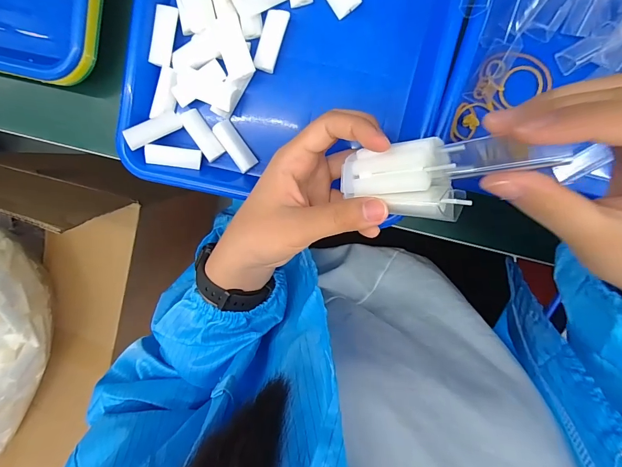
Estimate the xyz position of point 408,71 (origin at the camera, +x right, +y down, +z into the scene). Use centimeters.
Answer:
(7.9, -13.4, 29.4)

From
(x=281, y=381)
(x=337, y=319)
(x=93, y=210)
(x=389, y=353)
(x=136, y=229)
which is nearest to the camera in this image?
(x=281, y=381)

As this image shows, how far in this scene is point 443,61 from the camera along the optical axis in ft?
0.898

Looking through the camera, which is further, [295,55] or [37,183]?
[37,183]

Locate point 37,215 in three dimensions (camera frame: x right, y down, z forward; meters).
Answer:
(-0.311, -0.021, 0.377)

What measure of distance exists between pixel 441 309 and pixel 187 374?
228mm

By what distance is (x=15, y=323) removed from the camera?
463mm

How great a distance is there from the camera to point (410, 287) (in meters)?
0.373

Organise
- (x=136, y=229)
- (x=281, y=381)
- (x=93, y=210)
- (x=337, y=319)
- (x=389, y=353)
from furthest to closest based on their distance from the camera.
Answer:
(x=136, y=229) → (x=93, y=210) → (x=337, y=319) → (x=389, y=353) → (x=281, y=381)

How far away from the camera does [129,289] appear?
1.823ft

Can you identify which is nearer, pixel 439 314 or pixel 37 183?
pixel 439 314

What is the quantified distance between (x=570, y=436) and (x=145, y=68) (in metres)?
0.382

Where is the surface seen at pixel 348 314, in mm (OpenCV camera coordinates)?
(31, 70, 328)

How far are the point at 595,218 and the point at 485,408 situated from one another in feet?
0.442

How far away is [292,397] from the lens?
22.5cm

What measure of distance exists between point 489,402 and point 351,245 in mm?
212

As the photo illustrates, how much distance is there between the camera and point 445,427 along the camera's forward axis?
0.223 meters

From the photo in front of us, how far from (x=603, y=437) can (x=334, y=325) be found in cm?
16.3

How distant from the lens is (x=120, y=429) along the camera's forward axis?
0.795 ft

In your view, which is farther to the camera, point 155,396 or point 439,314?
point 439,314

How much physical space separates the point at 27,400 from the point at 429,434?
0.646 m

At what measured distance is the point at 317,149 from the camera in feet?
0.729

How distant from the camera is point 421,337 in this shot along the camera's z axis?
314 mm
